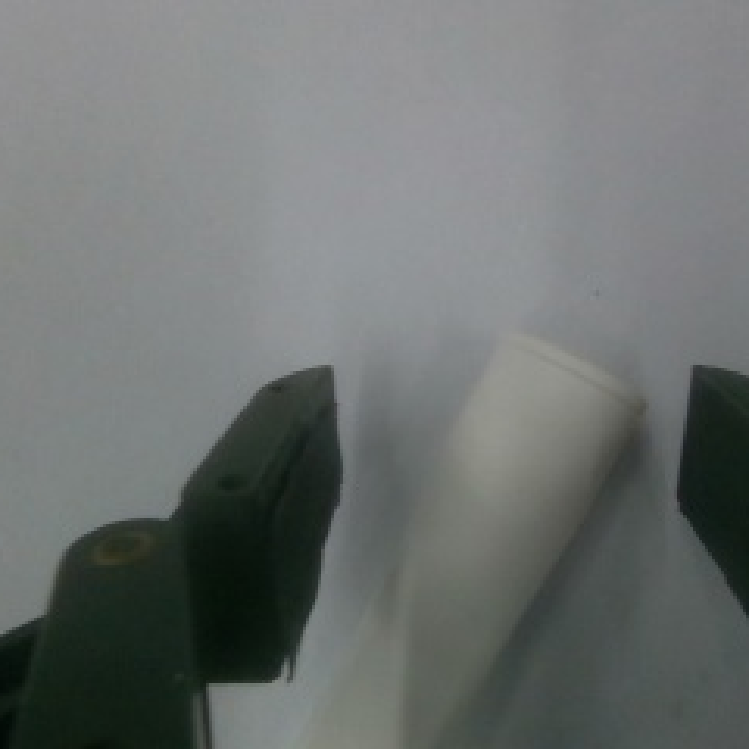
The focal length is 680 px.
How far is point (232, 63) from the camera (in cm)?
13.2
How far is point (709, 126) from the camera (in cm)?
12.3
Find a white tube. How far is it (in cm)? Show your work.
Pixel: (494, 528)
Edge pixels: (408, 533), (530, 603)
Span in the image = √((530 − 408)² + (603 − 533)²) = 141 px
Actual span ≈ 2.2 cm
Depth = focal length × actual span ÷ span in the image = 680 × 2.2 ÷ 141 = 10.6 cm
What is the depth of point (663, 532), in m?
0.120
